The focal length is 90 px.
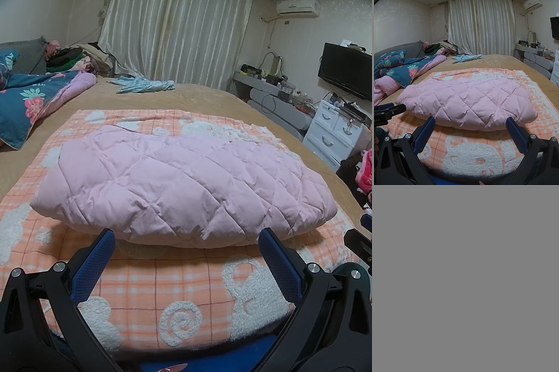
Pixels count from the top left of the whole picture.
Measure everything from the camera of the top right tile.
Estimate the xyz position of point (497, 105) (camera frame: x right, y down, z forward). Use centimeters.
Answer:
(9.9, 4.1, 26.2)

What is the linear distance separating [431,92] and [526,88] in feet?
1.78

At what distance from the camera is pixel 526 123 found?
0.20 m

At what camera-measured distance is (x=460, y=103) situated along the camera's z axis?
0.907ft

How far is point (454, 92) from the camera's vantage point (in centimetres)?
32.4

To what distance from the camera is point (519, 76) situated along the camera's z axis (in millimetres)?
621

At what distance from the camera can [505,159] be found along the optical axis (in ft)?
0.59

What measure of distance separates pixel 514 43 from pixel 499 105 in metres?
3.01

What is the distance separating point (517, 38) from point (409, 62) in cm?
313.8

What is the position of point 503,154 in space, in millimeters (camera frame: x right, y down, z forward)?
(108, 185, 191)

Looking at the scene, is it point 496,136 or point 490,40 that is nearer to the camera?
point 496,136

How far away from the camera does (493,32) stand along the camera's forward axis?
2.21 meters

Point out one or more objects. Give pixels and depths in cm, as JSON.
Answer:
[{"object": "light blue cloth", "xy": [467, 58], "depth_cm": 127.3}, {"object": "tan bedsheet", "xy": [499, 61], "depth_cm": 114.1}]

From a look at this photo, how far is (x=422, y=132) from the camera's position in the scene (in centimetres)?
8.0

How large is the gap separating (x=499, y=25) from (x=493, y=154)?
122.77 inches

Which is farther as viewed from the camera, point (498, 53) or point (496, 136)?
point (498, 53)

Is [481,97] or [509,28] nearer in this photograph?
[481,97]

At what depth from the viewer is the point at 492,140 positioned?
9.46 inches
